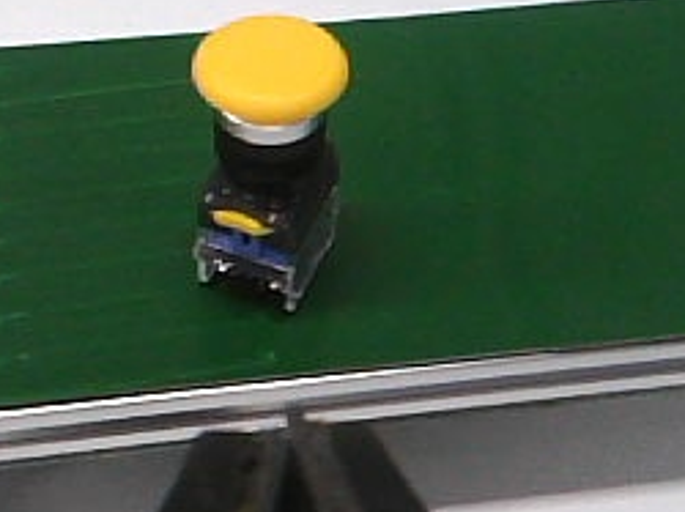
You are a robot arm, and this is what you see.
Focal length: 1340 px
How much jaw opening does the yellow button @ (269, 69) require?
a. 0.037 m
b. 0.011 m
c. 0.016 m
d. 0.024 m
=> a
